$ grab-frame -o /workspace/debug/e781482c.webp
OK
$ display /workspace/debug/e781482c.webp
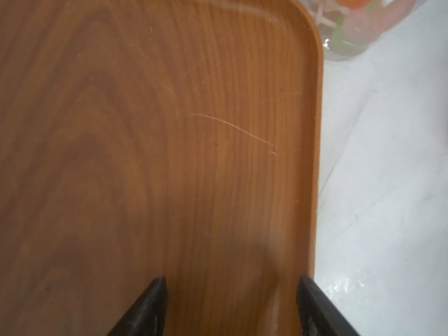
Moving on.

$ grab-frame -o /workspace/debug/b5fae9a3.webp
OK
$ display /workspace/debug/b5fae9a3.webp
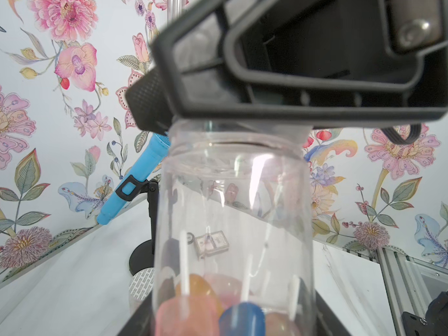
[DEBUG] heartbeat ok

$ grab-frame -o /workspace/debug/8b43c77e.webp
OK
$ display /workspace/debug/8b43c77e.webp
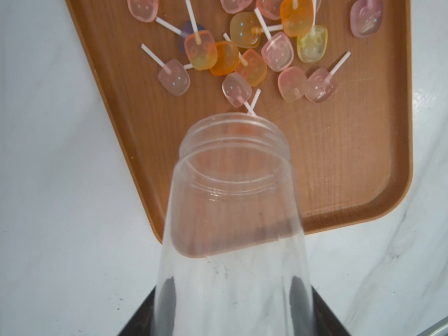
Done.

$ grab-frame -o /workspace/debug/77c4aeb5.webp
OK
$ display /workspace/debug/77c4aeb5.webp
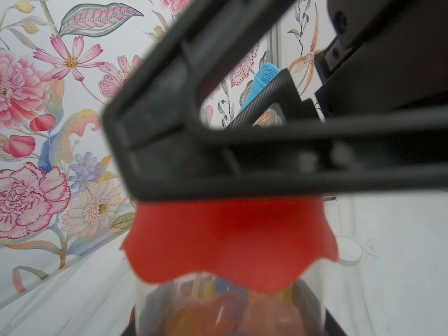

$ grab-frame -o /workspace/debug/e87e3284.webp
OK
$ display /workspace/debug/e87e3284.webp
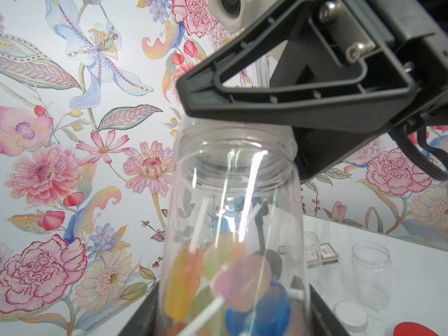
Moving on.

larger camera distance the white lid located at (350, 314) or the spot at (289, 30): The white lid located at (350, 314).
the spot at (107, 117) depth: 54.0 centimeters.
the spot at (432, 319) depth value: 37.0 centimeters.
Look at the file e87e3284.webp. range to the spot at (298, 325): 6.5 centimeters.
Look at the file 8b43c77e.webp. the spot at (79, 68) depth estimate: 17.5 centimeters.
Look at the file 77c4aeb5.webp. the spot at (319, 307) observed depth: 7.2 centimeters.
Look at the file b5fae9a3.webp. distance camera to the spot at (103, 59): 55.0 centimeters.
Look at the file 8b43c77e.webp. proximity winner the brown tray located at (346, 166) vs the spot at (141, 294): The brown tray located at (346, 166).
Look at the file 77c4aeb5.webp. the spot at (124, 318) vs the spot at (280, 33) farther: The spot at (280, 33).
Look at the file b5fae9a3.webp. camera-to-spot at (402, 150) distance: 54.5 centimeters.
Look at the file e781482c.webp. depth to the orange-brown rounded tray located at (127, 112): 10.4 centimeters.
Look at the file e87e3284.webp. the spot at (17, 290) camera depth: 44.9 centimeters.
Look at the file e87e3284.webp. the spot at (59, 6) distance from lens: 47.6 centimeters.
